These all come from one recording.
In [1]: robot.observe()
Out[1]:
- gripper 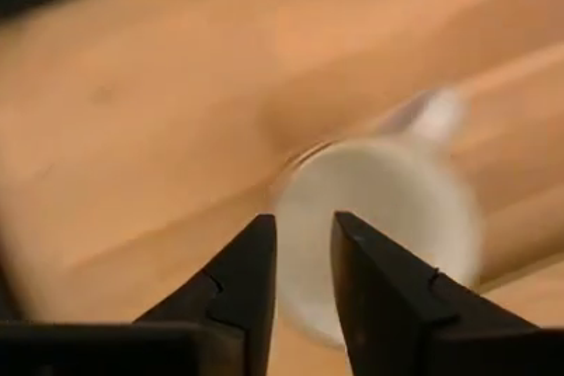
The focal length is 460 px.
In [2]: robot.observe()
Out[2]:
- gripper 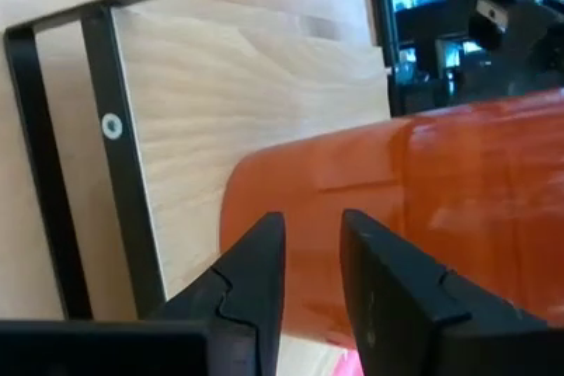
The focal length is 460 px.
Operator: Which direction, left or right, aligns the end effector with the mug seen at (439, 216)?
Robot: right
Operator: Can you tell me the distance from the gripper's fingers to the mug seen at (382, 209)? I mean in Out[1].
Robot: 8.5 centimeters
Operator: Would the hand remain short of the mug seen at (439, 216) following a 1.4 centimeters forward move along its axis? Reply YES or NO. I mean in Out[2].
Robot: YES
